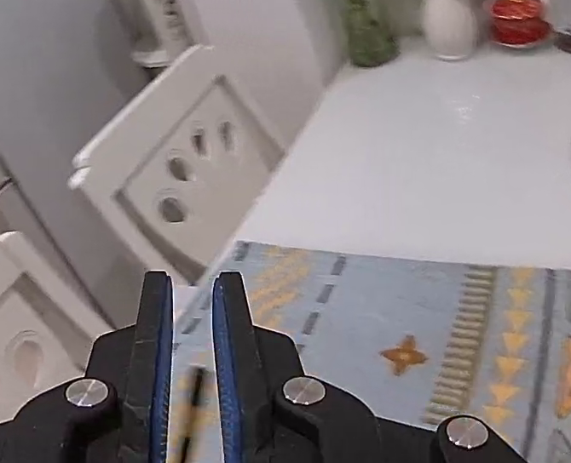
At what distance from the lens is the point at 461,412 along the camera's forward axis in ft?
1.308

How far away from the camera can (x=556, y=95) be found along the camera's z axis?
689 millimetres

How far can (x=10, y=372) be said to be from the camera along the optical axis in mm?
523

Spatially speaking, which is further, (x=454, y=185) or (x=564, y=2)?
(x=564, y=2)

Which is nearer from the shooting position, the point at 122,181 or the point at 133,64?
the point at 122,181

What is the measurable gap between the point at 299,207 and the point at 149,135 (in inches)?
8.78

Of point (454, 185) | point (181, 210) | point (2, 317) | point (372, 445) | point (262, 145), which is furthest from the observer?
point (262, 145)

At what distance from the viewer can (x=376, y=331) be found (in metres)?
0.497

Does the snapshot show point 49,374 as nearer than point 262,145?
Yes

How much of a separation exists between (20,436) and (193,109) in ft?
2.417

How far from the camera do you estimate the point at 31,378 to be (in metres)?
0.546

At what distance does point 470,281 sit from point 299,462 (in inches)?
18.52

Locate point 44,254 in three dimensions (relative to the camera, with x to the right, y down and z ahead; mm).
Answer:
(-526, 60, 1077)

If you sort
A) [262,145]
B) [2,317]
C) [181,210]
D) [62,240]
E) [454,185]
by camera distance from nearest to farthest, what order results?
[2,317] < [454,185] < [181,210] < [262,145] < [62,240]

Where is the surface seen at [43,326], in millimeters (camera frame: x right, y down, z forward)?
(-276, 119, 563)

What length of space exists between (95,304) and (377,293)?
0.892 meters

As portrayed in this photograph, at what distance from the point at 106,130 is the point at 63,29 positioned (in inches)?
22.75

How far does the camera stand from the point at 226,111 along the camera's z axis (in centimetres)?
82.3

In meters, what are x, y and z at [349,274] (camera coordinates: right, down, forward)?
(0.070, 0.047, 0.565)

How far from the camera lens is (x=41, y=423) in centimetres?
7.0

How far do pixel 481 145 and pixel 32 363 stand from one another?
62.1cm

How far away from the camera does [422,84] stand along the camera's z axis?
828mm

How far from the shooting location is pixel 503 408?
390mm
